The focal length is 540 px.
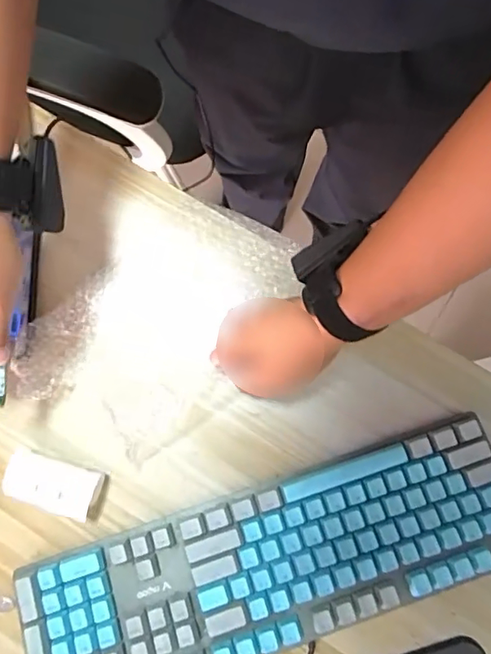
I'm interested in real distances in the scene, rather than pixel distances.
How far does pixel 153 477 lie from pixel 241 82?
0.418 metres

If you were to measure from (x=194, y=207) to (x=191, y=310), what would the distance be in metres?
0.106

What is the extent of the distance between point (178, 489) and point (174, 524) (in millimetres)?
32

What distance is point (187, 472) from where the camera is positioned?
50.3 cm

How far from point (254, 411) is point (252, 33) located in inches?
13.87

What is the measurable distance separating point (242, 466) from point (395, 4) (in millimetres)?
384

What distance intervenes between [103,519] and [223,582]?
123 millimetres

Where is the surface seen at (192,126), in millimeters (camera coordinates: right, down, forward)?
(-78, -299, 796)

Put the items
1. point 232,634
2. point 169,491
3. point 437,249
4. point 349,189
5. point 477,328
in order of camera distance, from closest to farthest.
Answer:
1. point 437,249
2. point 232,634
3. point 169,491
4. point 349,189
5. point 477,328

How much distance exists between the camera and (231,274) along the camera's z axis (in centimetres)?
51.7

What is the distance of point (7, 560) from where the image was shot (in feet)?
1.602

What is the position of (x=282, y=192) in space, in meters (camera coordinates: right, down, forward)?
(0.066, -0.239, 0.951)

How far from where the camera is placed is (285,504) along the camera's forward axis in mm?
475

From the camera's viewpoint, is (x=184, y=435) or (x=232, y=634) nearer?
(x=232, y=634)

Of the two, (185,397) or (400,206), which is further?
(185,397)

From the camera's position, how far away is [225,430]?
1.676 ft

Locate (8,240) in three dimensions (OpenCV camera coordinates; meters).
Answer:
(-0.166, -0.061, 0.377)

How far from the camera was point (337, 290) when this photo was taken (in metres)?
0.396

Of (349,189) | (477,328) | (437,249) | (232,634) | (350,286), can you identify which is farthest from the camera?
(477,328)

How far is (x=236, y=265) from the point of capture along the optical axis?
517 mm

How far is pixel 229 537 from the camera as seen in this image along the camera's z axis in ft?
1.531

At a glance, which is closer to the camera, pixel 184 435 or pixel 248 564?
pixel 248 564

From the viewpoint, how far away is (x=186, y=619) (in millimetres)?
450
